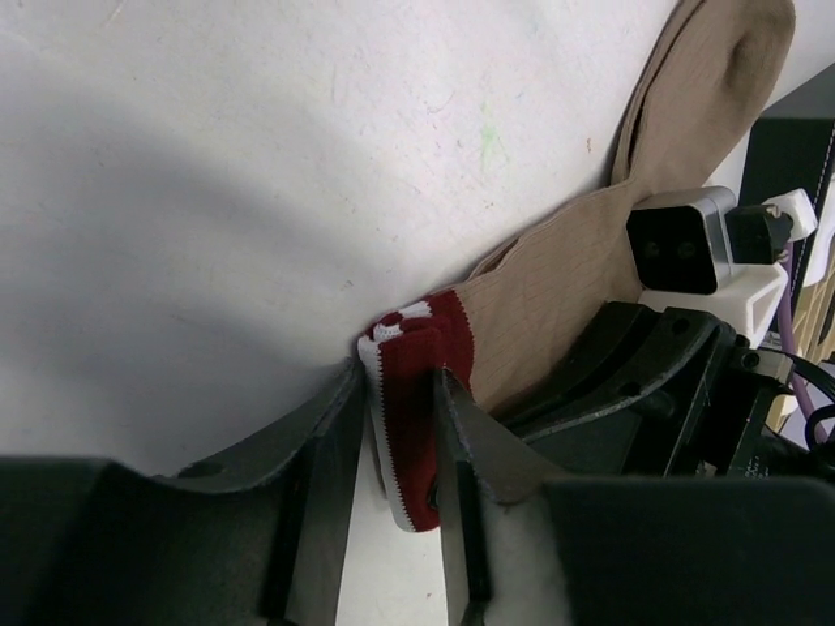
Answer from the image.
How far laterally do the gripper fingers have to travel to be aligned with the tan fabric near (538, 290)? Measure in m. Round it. 0.05m to the right to line up with the tan fabric near (538, 290).
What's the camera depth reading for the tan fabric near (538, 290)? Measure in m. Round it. 0.20m.
